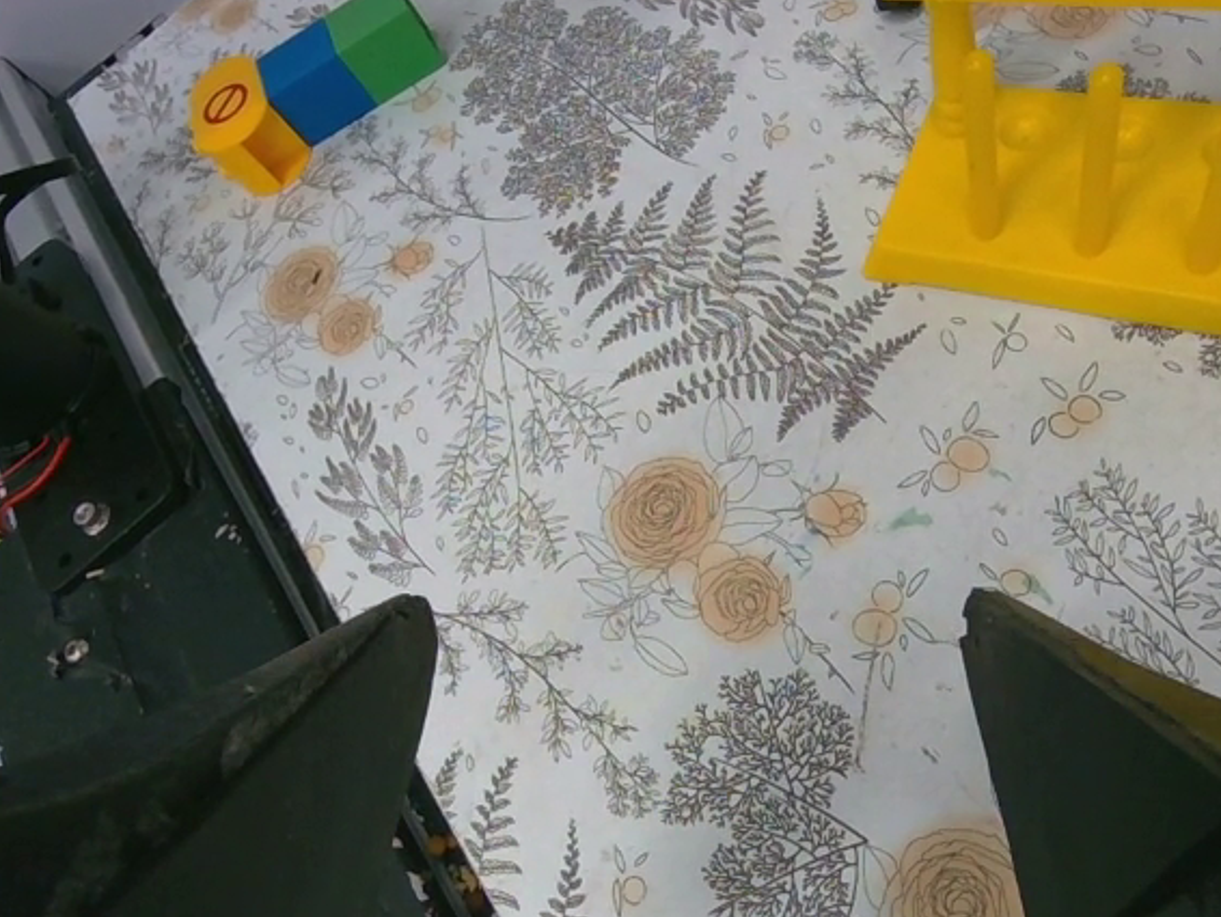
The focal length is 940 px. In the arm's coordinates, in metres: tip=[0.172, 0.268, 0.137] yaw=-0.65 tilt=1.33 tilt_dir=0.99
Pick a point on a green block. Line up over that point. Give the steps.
Green block: at (385, 42)
Spot straight below the gripper: (844, 756)
Gap right in the picture ≈ -0.178 m
Gap up in the picture ≈ 0.319 m
Picture right, in the arm's axes = (cos(yaw), sin(yaw)) = (cos(-0.65), sin(-0.65)) = (0.796, -0.605)
Picture up, in the arm's axes = (-sin(yaw), cos(yaw)) = (0.605, 0.796)
Move = gap right × picture right + gap up × picture up = -0.178 × (0.796, -0.605) + 0.319 × (0.605, 0.796) = (0.051, 0.362) m
New position = tip + move = (0.172, 0.268) + (0.051, 0.362) = (0.223, 0.630) m
Length of the move = √(0.051² + 0.362²) = 0.366 m
Lined up to begin with (within 0.02 m)? 0.366 ≥ 0.02, so no
